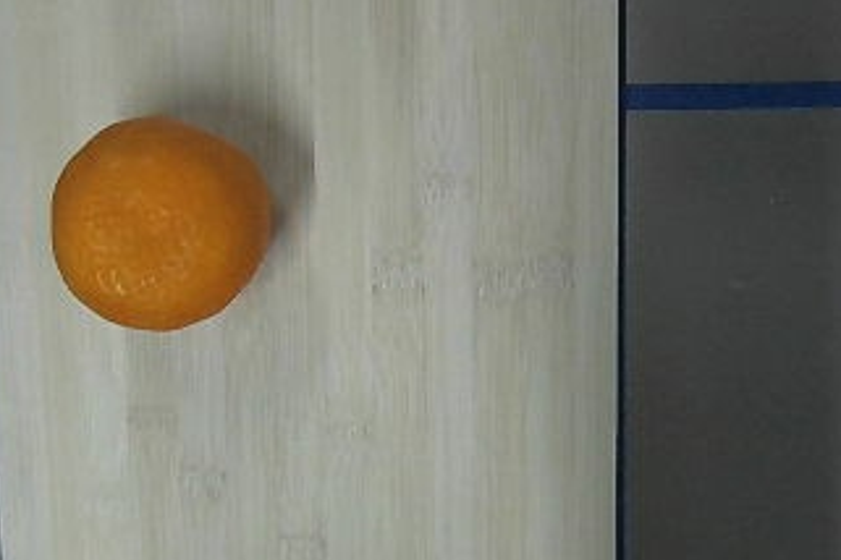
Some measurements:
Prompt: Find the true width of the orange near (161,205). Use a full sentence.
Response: The orange near (161,205) is roughly 0.07m across.

